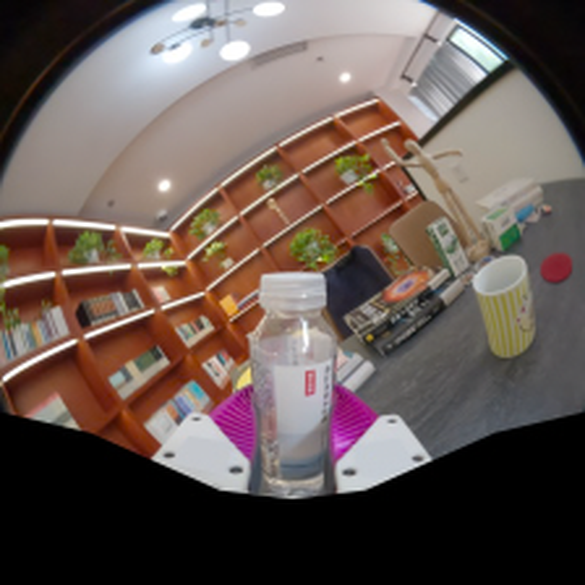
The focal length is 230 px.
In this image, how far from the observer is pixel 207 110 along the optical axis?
4.285ft

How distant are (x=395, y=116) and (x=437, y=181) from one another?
2.679 metres

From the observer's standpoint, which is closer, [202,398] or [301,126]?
[202,398]

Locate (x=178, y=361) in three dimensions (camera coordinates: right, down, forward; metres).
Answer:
(-0.930, 0.570, 1.616)

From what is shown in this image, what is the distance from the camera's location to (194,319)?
7.772 ft

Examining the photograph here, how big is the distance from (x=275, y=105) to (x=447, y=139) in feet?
5.622

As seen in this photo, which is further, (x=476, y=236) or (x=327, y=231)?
(x=327, y=231)

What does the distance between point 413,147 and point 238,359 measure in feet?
8.781

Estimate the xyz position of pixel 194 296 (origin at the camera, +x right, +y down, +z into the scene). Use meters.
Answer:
(-1.069, 0.056, 2.296)

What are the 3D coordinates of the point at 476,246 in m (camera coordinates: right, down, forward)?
(0.446, -0.109, 0.412)

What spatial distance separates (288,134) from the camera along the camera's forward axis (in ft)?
7.351

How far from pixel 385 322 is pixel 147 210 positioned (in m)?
2.542

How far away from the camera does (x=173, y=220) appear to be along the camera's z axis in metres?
2.430

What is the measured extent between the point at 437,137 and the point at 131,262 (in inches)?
91.64

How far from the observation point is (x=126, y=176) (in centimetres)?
137.5

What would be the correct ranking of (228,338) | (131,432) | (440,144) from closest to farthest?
(440,144) → (131,432) → (228,338)

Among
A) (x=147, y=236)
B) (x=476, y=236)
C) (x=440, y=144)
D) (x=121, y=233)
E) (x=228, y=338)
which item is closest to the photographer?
(x=476, y=236)

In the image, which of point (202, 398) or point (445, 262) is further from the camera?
point (202, 398)

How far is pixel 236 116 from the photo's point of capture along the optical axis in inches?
61.31

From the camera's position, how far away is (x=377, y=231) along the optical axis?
2.331 m

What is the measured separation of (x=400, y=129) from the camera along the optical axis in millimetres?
2112

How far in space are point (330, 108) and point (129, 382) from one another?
10.927 ft

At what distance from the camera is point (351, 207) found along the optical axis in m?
2.323
